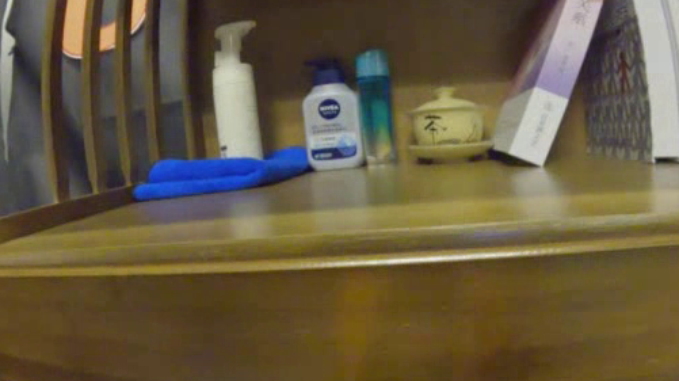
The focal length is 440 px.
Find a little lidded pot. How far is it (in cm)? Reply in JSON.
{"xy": [447, 121], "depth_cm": 38.7}
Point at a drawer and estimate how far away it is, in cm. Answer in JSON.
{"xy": [428, 358], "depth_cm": 13.3}
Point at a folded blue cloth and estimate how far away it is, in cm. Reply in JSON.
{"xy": [218, 175], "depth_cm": 34.9}
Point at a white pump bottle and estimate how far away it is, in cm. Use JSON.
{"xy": [236, 94], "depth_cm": 39.6}
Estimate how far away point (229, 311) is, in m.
0.14
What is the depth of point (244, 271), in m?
0.13
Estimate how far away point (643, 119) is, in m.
0.30
